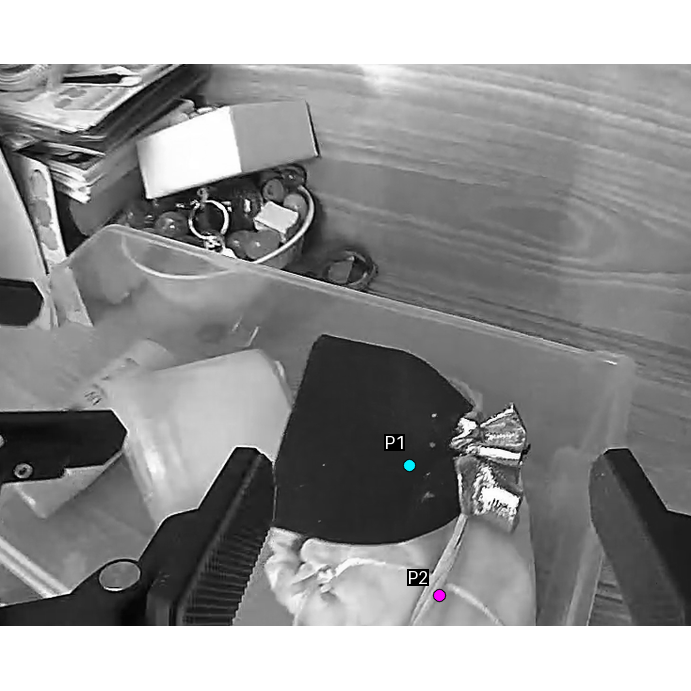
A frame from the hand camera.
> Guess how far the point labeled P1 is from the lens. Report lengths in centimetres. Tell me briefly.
18.6 centimetres from the camera.
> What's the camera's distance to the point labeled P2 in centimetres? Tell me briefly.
Maybe 17.2 centimetres.
